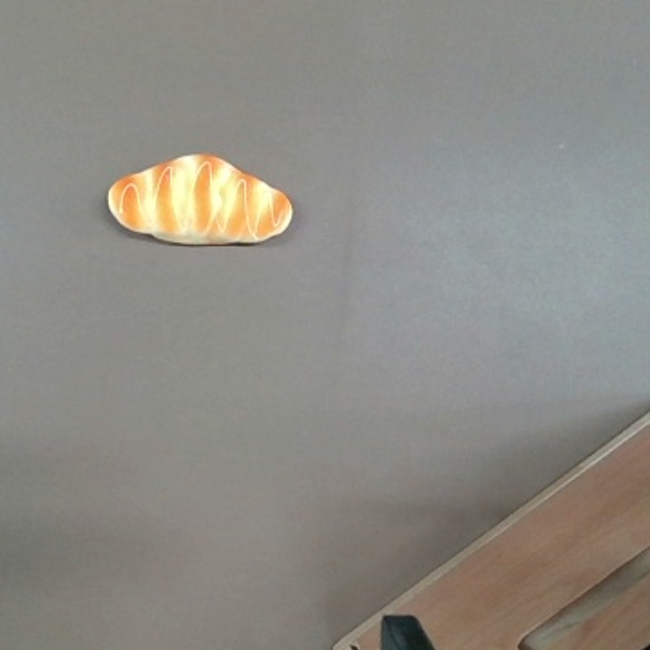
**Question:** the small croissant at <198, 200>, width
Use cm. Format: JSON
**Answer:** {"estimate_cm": 6.3}

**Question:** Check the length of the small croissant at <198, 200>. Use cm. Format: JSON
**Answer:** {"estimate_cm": 12.9}

